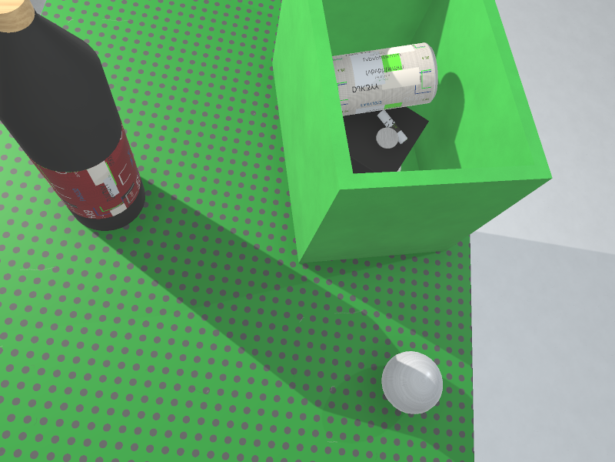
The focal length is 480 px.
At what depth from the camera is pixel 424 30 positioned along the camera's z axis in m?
0.626

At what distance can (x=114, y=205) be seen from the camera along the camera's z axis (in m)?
0.518

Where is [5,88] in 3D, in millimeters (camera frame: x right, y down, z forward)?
(-211, -99, 337)

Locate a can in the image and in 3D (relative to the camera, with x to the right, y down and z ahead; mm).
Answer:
(386,78), at (85, -163, 517)

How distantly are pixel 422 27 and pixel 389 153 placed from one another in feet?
0.657

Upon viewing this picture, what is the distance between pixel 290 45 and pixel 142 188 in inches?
9.47

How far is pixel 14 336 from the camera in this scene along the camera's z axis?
516 mm

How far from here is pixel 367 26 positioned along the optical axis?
0.629 meters

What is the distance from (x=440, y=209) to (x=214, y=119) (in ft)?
1.092

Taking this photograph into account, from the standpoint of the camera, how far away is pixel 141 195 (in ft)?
1.859

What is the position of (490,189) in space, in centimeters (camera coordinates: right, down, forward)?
(16.7, -3.8, 44.0)

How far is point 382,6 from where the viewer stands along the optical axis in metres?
0.599

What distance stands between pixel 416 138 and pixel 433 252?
0.155 meters

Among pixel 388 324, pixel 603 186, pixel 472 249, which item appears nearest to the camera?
pixel 388 324

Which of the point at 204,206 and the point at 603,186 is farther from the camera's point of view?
the point at 603,186

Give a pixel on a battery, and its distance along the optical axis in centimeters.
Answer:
(392,125), 55.7 centimeters

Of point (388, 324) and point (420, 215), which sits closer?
point (420, 215)

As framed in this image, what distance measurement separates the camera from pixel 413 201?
0.444 m

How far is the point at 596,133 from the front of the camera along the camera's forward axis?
1985mm

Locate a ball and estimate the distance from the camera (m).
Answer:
[412,383], 0.507 m
